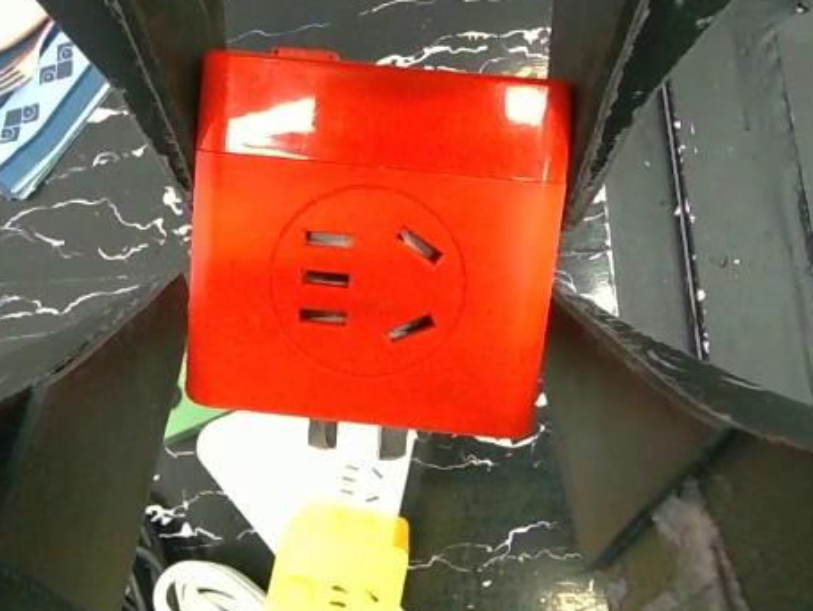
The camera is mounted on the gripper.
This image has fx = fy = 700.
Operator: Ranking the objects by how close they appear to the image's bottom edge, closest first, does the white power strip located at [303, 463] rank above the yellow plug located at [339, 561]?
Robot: no
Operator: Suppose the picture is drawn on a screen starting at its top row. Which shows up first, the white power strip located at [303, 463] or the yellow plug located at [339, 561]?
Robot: the white power strip
